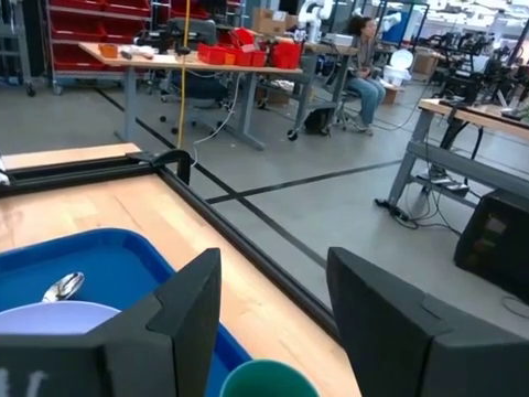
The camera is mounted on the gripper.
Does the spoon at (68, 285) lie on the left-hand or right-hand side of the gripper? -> Left, no doubt.
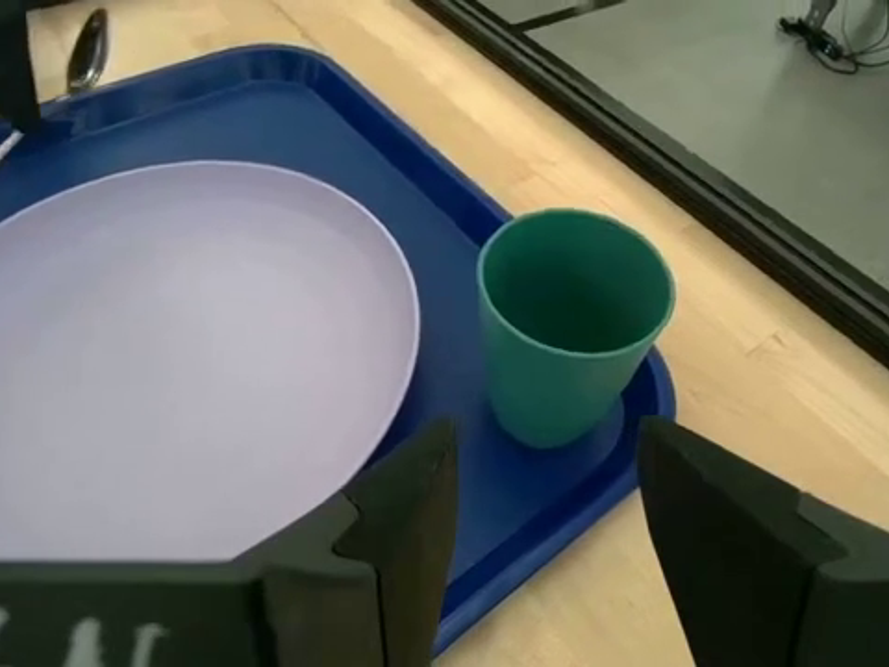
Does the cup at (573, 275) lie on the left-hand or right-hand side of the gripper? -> Right, no doubt.
